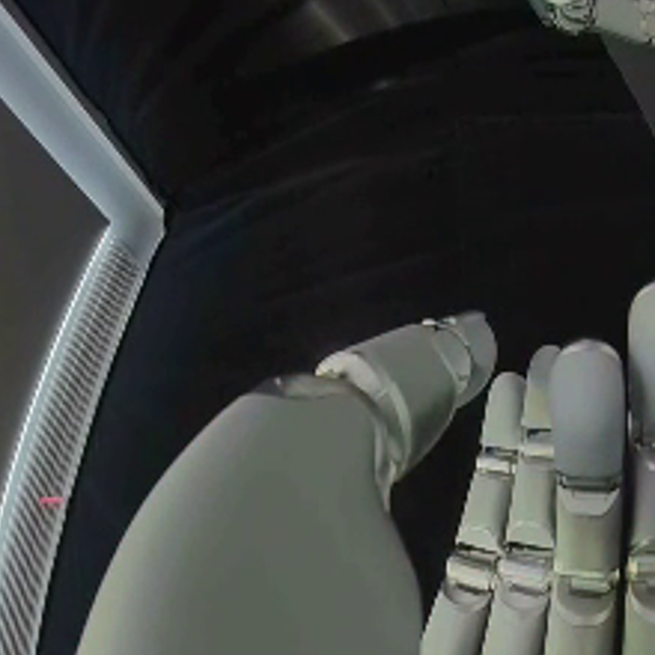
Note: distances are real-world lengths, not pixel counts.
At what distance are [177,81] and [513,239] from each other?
143.8 cm

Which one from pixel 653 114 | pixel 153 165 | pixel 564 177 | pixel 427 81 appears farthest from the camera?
pixel 153 165

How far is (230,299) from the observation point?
1.296 metres

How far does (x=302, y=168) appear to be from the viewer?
1397mm

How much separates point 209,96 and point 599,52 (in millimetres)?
1367

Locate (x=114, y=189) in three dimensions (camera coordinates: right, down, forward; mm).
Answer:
(-1027, -583, 1871)

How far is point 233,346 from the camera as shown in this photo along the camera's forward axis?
118.8 cm

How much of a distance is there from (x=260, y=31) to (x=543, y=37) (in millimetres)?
925

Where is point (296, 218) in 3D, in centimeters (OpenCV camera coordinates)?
(-9.9, -27.3, 128.1)

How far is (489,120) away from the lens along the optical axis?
3.361 feet

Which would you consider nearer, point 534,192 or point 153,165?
point 534,192

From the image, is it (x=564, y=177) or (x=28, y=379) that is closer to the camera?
(x=564, y=177)

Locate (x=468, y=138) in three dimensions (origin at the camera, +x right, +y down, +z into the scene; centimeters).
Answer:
(35.8, -42.3, 103.4)

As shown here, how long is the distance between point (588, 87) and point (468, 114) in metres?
0.329

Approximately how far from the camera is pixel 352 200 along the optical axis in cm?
116.7

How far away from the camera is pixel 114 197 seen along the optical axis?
6.116 ft

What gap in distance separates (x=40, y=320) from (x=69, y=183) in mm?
549

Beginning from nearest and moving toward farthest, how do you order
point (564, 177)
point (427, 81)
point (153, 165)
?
point (564, 177), point (427, 81), point (153, 165)

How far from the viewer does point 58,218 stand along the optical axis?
1707 millimetres

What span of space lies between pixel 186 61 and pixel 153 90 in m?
0.219

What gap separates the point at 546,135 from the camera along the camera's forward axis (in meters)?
0.904

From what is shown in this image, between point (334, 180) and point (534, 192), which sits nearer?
point (534, 192)

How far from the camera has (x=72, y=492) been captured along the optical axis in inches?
58.42
